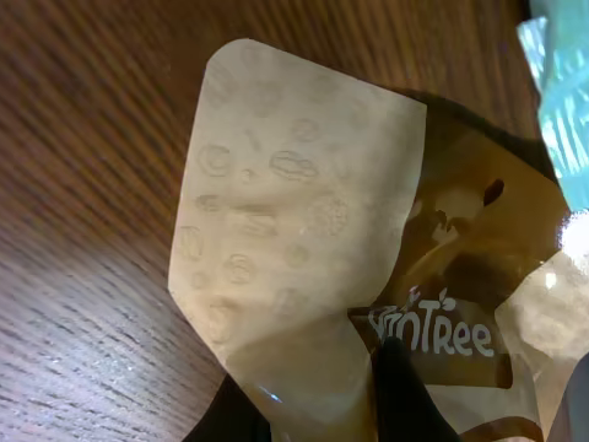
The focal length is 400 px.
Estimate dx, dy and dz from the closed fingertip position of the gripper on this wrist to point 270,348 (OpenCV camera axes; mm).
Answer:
(-12, -10, -19)

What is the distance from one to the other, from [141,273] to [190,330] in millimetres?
19

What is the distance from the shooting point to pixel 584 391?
0.172 metres

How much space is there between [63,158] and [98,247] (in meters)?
0.017

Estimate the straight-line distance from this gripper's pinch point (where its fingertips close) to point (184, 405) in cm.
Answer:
3.7

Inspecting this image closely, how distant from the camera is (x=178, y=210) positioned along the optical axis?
0.075 m

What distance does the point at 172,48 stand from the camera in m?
0.063

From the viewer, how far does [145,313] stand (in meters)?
0.084

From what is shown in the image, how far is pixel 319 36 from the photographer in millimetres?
70

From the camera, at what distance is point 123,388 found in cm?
9.1

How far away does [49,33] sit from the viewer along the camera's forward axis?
0.188 ft

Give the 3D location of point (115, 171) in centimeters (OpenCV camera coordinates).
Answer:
(-2.9, -0.8, 6.9)

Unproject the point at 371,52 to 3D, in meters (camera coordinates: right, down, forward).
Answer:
(0.015, -0.033, 0.076)

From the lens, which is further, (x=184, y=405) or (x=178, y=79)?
(x=184, y=405)

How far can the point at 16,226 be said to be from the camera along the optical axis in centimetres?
6.7

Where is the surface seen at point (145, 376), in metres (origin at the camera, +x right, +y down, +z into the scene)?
(-0.033, 0.035, 0.092)

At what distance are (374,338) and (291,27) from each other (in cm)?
6.6

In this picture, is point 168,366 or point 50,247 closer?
point 50,247

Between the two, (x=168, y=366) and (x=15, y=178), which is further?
(x=168, y=366)

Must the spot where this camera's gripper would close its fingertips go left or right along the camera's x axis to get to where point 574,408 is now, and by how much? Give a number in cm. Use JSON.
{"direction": "right", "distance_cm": 12.7}

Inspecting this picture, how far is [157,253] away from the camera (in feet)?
0.257

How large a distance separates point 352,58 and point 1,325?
80mm
